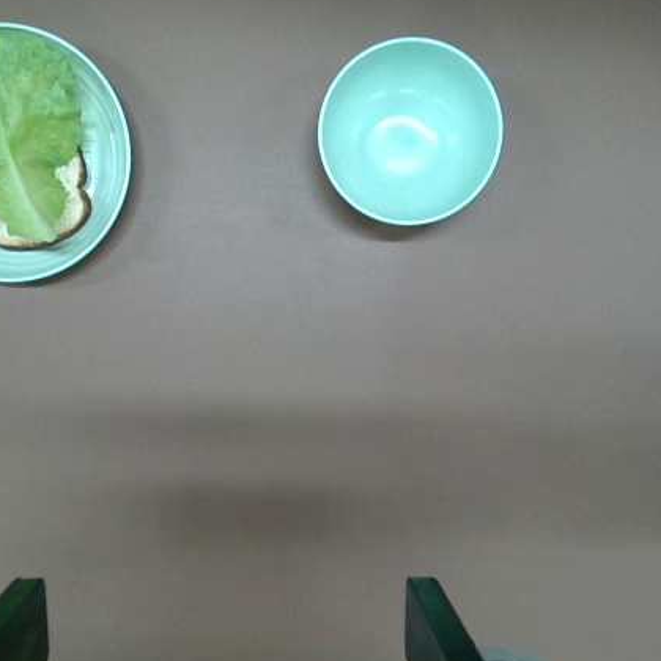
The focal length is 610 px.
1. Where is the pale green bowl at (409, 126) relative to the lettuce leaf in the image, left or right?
right
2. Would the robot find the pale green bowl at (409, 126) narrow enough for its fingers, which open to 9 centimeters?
Nope
